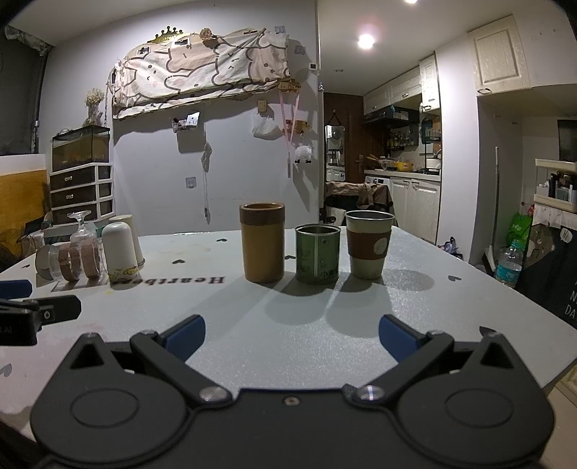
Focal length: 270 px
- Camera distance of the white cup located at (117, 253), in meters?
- I'd say 0.408 meters.
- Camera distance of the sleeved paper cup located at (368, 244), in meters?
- I'd say 0.410 meters.
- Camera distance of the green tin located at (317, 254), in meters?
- I'd say 0.406 meters.
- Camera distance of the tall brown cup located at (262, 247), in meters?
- I'd say 0.415 meters.
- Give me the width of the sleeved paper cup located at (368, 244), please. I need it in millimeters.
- Somewhere near 68 millimeters.
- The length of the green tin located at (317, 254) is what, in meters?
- close to 0.103 meters
